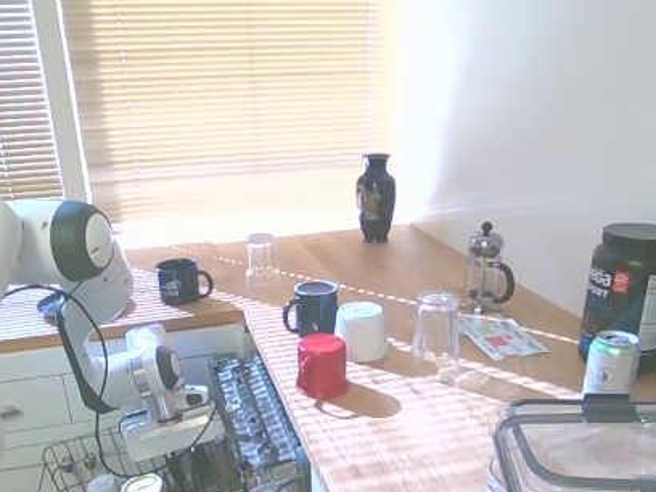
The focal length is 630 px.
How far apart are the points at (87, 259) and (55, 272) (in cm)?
4.7
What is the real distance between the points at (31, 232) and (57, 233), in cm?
3.5
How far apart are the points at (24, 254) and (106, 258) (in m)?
0.097
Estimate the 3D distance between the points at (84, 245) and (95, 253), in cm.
1.9
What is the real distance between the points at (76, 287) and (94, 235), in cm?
17.4
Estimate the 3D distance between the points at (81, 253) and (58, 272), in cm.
4.4
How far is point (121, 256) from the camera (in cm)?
93.6
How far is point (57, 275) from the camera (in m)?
0.783
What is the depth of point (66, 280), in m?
0.792
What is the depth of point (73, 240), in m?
0.753
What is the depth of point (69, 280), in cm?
79.0
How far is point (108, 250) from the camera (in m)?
0.790
